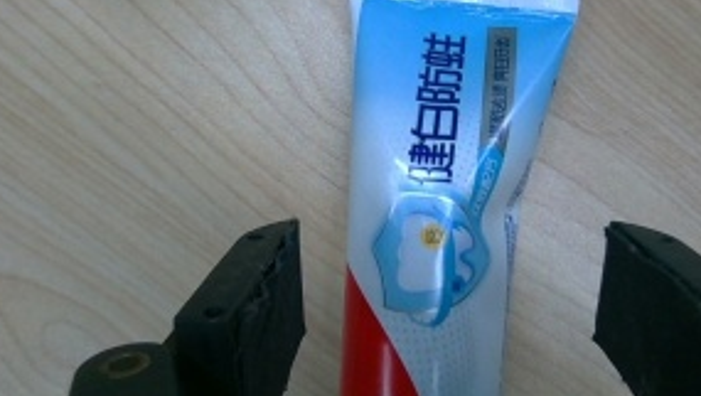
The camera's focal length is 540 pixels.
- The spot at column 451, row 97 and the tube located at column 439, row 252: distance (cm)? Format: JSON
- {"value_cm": 3.8}
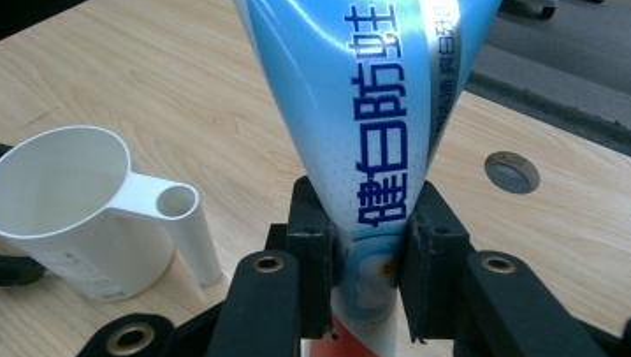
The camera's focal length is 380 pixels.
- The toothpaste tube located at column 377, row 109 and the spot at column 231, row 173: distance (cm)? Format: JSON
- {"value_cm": 27.7}
